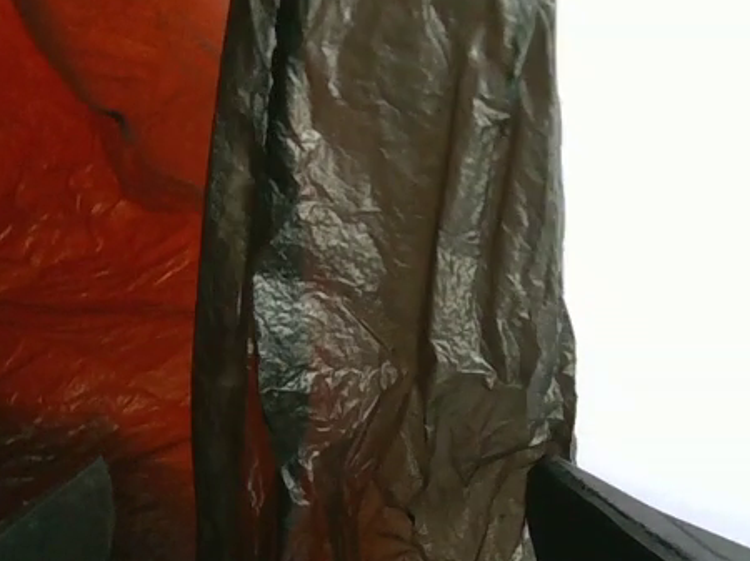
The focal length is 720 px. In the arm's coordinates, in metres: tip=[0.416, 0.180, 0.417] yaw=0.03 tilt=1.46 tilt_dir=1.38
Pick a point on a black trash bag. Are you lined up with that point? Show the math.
Black trash bag: at (385, 362)
Where the gripper would land if lowered vertically: (317, 467)
Offset right in the picture ≈ -0.020 m (measured parallel to the ground, though from here the point appears right of the landing spot)
Offset up in the picture ≈ 0.011 m
Picture right, in the arm's axes = (cos(yaw), sin(yaw)) = (cos(0.03), sin(0.03)) = (1.000, 0.030)
Picture up, in the arm's axes = (-sin(yaw), cos(yaw)) = (-0.030, 1.000)
Move = offset right · picture right + offset up · picture up = -0.020 · (1.000, 0.030) + 0.011 · (-0.030, 1.000) = (-0.020, 0.010) m
Goal = tip + move = (0.416, 0.180) + (-0.020, 0.010) = (0.396, 0.190) m
Distance to move = √((-0.020)² + 0.010²) = 0.022 m
Lined up (within 0.02 m)? 0.022 ≥ 0.02, so no
